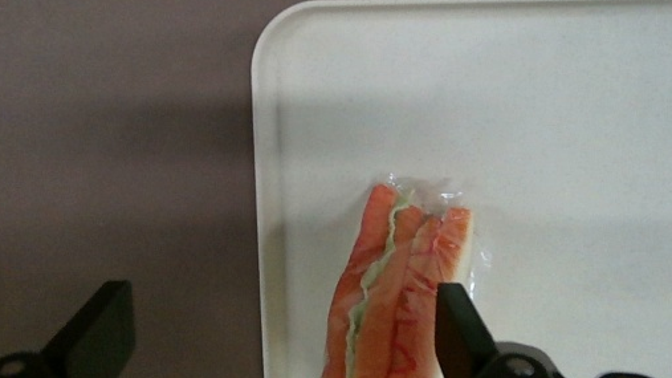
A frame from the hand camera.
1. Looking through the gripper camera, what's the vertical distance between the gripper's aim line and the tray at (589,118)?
up: 41 mm
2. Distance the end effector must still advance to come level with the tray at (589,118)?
about 91 mm
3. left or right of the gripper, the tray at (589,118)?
right
